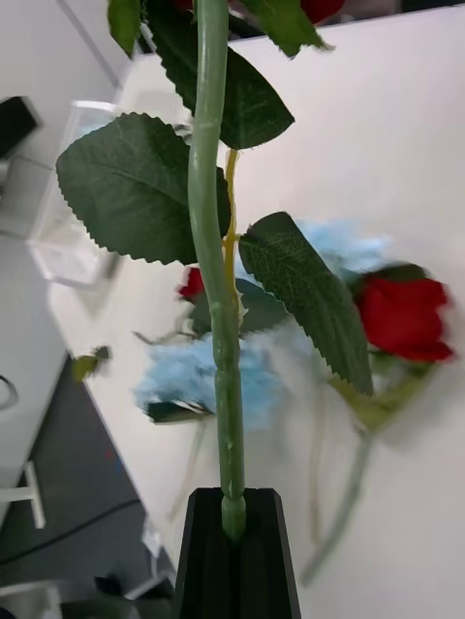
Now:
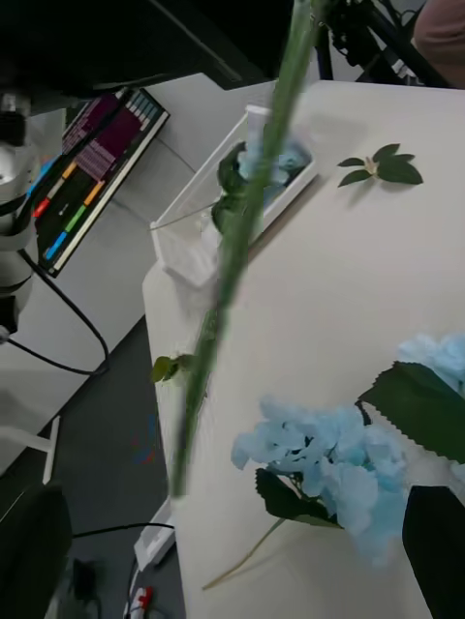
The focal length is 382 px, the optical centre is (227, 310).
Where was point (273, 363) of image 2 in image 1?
[167, 323]
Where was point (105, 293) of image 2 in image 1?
[26, 326]
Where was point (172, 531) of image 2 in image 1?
hidden
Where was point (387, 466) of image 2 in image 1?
[248, 362]
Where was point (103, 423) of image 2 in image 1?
[74, 448]
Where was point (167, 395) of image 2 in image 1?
[99, 389]
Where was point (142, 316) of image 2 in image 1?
hidden
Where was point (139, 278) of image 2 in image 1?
hidden
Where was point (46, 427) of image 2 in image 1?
[21, 476]
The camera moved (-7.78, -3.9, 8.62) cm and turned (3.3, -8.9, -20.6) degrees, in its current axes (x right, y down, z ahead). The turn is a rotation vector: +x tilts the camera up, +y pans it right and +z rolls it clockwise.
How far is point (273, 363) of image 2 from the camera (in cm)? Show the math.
Match in image 1: (167, 323)
Lens distortion: small
With the camera's turn undone = (167, 323) rotated by (-3.3, 8.9, 20.6) degrees = (221, 333)
Disparity in x = 221 − 273 = -52 px
Pixels from centre = 221 − 227 = -6 px
Depth = (focal length × move right − pixels from centre × move ahead) ÷ disparity = (382 × (-7.78) − (-6) × 8.62) ÷ (-52) = (-2971.96 − (-51.72)) ÷ (-52) = -2920.24 ÷ (-52) = 56.2 cm
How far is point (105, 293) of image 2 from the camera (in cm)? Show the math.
Match in image 1: (26, 326)
Lens distortion: small
With the camera's turn undone = (26, 326) rotated by (-3.3, 8.9, 20.6) degrees = (98, 289)
Disparity in x = 98 − 105 = -7 px, too small to triangulate
Estimated depth ≈ 269.0 cm
